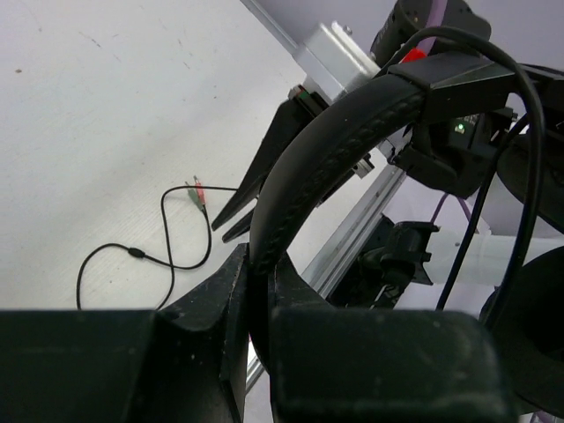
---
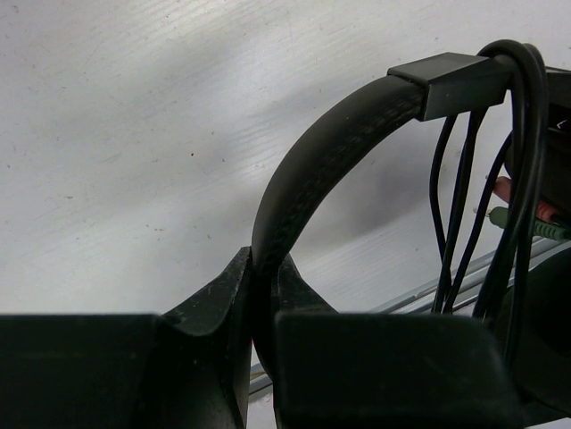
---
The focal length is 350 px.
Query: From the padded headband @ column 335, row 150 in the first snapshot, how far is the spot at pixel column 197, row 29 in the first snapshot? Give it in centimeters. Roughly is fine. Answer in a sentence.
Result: That's roughly 60 cm.
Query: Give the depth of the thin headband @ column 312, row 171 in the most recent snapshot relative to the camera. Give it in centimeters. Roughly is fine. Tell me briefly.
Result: 10 cm or so.
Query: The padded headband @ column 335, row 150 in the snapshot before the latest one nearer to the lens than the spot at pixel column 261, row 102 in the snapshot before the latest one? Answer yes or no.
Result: Yes
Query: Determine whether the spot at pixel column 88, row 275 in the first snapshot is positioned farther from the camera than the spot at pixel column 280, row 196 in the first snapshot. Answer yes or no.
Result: Yes
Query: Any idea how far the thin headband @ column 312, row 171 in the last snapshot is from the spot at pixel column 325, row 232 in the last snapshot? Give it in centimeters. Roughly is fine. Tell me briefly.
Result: roughly 17 cm
